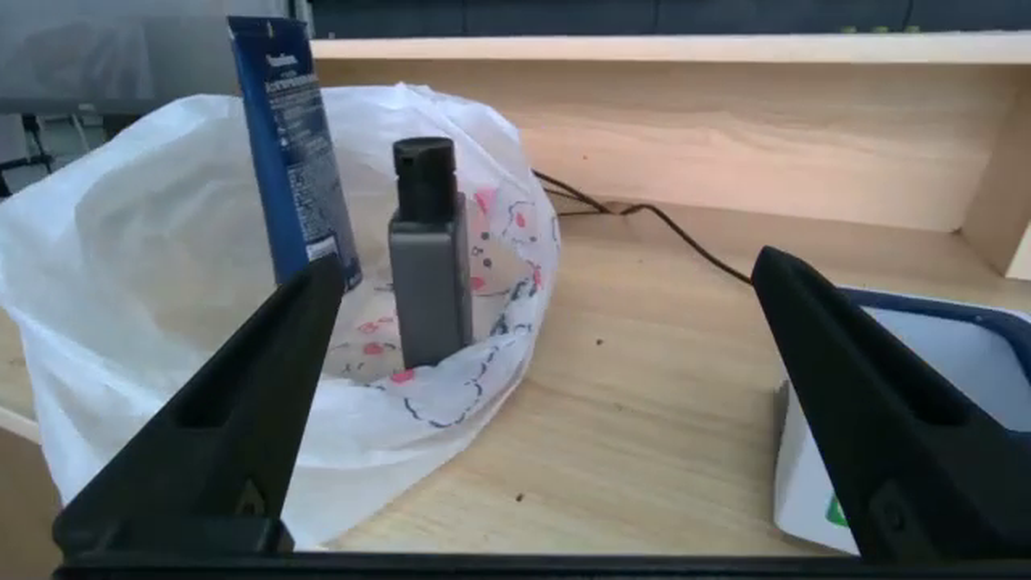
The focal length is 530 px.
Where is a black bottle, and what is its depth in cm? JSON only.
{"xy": [427, 240], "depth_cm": 26.4}
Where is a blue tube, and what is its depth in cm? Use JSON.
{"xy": [287, 126], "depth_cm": 30.2}
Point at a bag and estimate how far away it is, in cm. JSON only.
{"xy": [137, 263], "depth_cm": 31.8}
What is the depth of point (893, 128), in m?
0.49
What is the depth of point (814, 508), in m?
0.21
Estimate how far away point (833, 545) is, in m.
0.21
